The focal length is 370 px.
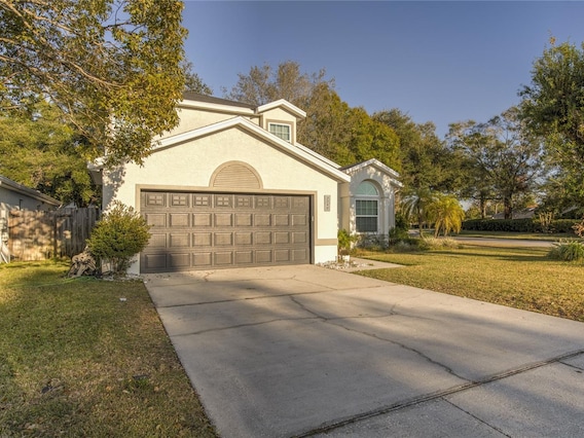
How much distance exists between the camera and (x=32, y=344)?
15.6 feet

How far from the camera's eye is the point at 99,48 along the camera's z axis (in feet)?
24.0

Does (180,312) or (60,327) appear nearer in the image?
(60,327)

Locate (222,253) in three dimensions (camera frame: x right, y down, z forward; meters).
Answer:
(-2.12, 1.06, 11.50)

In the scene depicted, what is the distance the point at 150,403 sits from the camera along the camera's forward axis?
3320 millimetres

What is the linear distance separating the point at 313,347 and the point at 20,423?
300 centimetres

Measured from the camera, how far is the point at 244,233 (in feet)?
38.7

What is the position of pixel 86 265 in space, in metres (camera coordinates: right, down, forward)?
(-5.37, 1.23, 9.94)

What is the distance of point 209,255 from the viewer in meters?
11.3

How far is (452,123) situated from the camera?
137ft

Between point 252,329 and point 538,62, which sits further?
point 538,62

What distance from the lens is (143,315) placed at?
20.7 ft

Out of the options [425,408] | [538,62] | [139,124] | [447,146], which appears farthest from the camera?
[447,146]

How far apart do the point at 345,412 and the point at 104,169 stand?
9.02 m

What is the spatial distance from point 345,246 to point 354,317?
30.2 ft

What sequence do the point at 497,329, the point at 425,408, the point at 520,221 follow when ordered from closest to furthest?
the point at 425,408
the point at 497,329
the point at 520,221

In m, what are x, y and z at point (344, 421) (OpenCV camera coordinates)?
(0.43, 1.65, 3.02)

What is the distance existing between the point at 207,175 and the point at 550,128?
12.1 metres

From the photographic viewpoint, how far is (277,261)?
40.5 ft

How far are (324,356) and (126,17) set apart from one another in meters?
7.05

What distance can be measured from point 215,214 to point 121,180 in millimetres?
2713

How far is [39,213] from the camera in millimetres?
14706

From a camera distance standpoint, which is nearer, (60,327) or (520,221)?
(60,327)
